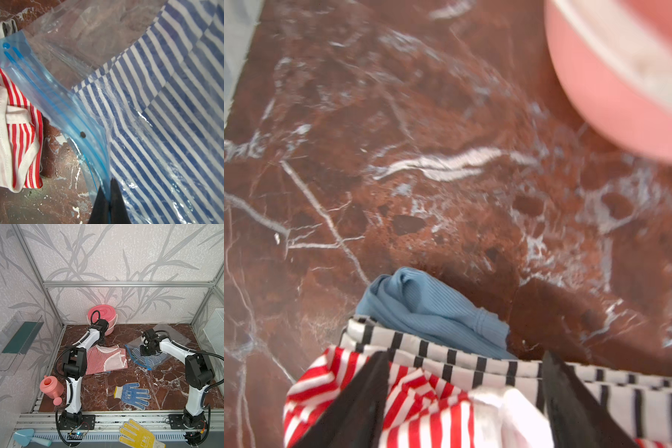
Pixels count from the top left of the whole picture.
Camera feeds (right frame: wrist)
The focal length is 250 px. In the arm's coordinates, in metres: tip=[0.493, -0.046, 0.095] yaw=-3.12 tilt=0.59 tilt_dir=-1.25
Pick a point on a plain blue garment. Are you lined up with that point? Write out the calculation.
Plain blue garment: pixel (428, 306)
Going straight down, the gripper lands at: (483, 319)
Gap right in the picture: about -0.036 m
Gap up in the picture: about 0.006 m
Picture right, in the arm's axes = (cos(yaw), sin(yaw)) = (cos(-3.12), sin(-3.12)) = (-1.000, -0.022)
Picture up, in the arm's axes = (-sin(yaw), cos(yaw)) = (0.022, -1.000)
Move = gap right * picture right + gap up * picture up = -0.036 * (-1.000, -0.022) + 0.006 * (0.022, -1.000) = (0.036, -0.005) m
Target = tip + move = (0.493, -0.046) + (0.036, -0.005) = (0.529, -0.051) m
Distance to move = sqrt(0.036^2 + (-0.005)^2) = 0.036 m
Lined up (within 0.02 m)? 0.036 >= 0.02, so no
